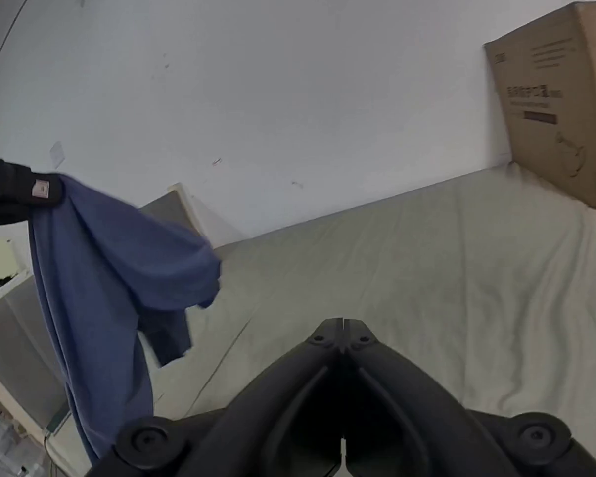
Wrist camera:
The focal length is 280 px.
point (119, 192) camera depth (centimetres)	153.1
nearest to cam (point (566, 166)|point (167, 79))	point (566, 166)
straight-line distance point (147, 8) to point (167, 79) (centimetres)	45.2
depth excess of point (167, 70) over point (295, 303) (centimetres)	43.9
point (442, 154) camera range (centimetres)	98.9
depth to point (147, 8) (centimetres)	100.1
